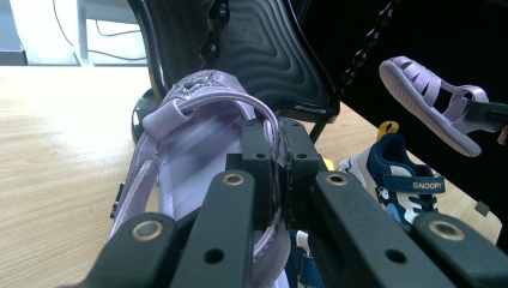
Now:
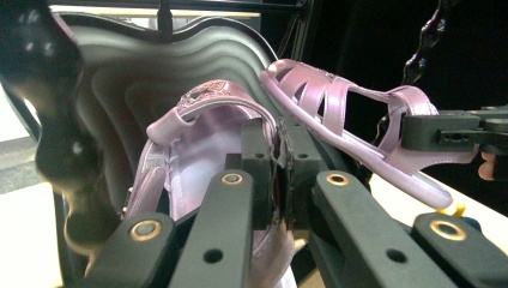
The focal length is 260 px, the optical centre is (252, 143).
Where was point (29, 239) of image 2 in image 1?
[77, 98]
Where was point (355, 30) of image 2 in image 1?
[351, 17]
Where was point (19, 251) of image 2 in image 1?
[72, 103]
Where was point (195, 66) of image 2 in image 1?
out of view
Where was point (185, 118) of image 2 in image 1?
moved
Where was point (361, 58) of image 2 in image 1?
[351, 44]
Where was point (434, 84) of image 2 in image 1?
hidden
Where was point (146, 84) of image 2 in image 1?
out of view
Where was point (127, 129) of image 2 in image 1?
[186, 14]
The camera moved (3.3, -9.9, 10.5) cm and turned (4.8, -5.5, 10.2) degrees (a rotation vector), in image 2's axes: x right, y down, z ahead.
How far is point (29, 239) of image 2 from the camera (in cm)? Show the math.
In image 1: (77, 98)
Lens distortion: small
With the camera's turn undone = (77, 98) rotated by (-4.8, 5.5, -10.2) degrees = (109, 149)
Disparity in y = 149 - 239 = -90 px
Pixels from centre = 149 - 143 = 6 px
Depth = (focal length * move down - pixels from centre * move ahead) / disparity = (260 * (-9.9) - 6 * 10.5) / (-90) = (-2574 - 63) / (-90) = -2637 / (-90) = 29.3 cm
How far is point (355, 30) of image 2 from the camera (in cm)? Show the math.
In image 1: (351, 17)
Lens distortion: small
With the camera's turn undone = (351, 17) rotated by (-4.8, 5.5, -10.2) degrees = (354, 21)
Disparity in y = 21 - 30 = -9 px, too small to triangulate
Estimated depth ≈ 133.2 cm
